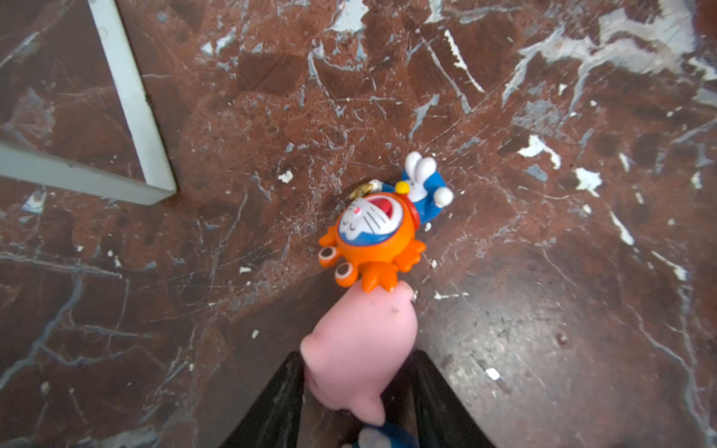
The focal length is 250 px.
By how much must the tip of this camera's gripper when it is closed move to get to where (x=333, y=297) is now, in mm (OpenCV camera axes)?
(-9, -21, 12)

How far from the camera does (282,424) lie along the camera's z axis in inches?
2.87

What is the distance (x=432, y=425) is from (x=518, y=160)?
0.321 feet

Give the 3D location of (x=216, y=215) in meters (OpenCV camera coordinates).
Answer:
(-0.064, -0.003, 0.114)

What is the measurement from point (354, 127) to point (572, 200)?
0.313 feet

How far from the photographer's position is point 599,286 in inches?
3.91

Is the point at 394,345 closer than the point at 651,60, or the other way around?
the point at 394,345

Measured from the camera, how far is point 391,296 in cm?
8.2

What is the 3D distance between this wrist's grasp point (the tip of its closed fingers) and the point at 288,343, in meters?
0.031

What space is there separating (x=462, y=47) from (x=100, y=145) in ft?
0.577

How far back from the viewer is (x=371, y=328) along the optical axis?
0.265ft

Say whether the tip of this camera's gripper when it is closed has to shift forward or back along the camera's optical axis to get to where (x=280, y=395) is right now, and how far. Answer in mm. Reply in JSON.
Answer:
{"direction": "back", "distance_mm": 22}

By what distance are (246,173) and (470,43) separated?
0.115m

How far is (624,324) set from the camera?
0.097 metres

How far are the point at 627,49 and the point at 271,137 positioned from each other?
15.9 centimetres

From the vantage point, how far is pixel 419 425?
87 mm

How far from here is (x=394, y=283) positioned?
7.6 centimetres

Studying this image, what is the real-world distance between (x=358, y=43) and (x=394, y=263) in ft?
0.320

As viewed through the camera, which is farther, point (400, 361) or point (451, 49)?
point (451, 49)

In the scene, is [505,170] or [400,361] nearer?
[400,361]

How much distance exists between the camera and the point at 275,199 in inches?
4.42

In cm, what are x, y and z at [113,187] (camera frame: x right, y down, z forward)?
(-8.7, -1.2, 9.0)

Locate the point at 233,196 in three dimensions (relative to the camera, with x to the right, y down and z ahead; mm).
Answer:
(-56, -11, 114)

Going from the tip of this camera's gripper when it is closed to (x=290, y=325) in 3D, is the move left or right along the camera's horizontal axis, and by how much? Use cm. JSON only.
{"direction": "left", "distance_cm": 2.7}

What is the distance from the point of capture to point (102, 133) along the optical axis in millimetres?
122
